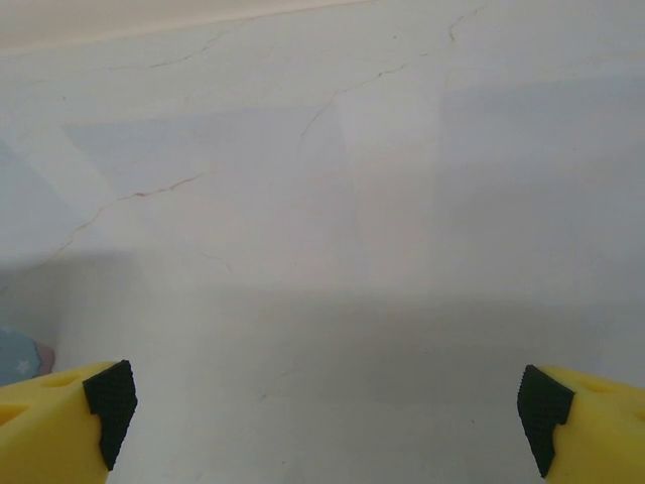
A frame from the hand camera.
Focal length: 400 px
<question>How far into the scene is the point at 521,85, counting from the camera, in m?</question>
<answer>0.252m or so.</answer>
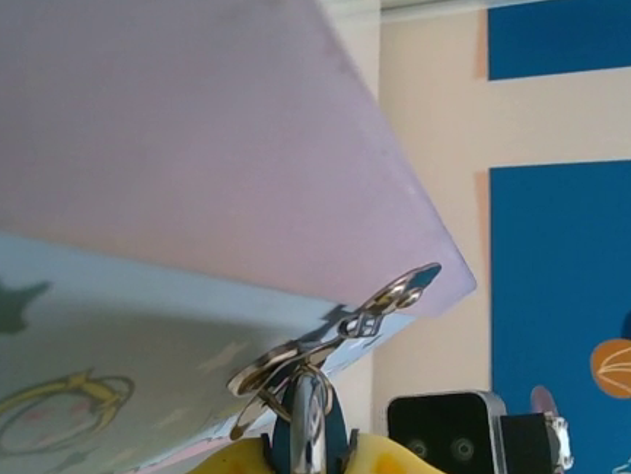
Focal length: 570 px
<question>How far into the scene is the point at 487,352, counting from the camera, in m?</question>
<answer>0.646m or so.</answer>
